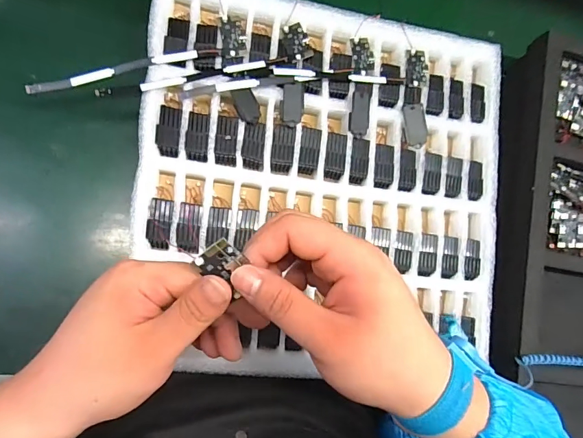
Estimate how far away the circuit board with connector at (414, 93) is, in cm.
38.1
